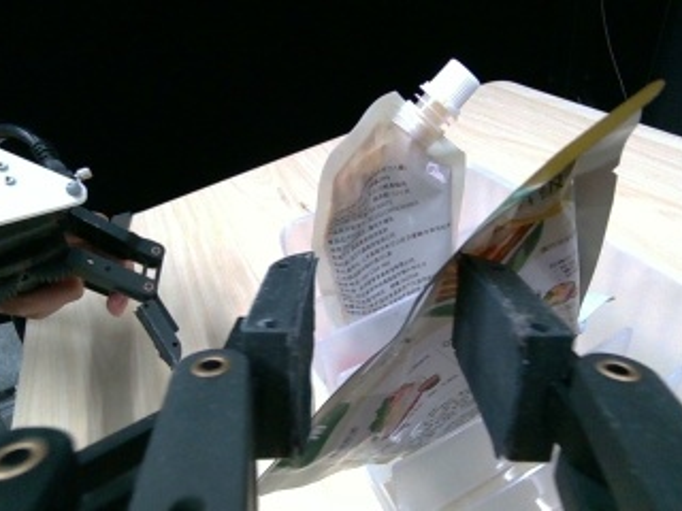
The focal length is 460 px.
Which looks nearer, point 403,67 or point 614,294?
point 614,294

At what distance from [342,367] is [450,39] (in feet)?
3.62

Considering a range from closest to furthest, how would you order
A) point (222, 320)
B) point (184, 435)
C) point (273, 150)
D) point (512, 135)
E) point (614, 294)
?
point (184, 435) < point (614, 294) < point (222, 320) < point (512, 135) < point (273, 150)

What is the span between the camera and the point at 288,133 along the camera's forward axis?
3.523ft

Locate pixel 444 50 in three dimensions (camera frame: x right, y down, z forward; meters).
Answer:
(0.255, -0.507, 1.139)

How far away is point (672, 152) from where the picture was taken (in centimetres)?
42.0

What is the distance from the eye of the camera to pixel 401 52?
3.584 feet

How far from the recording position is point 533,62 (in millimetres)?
1287

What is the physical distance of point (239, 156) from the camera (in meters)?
1.05

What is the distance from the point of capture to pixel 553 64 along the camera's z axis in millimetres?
1324

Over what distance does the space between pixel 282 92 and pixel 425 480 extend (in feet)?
3.16

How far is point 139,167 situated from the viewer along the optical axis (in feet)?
3.21

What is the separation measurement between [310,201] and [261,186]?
73 mm

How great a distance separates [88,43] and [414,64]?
0.70 m

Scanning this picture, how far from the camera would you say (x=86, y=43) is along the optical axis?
841 mm

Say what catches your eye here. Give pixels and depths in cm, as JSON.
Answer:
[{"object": "spout pouch", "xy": [384, 224], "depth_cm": 23.3}]

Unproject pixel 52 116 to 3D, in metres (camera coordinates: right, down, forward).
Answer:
(-0.549, -0.266, 0.874)

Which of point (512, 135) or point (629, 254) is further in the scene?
point (512, 135)
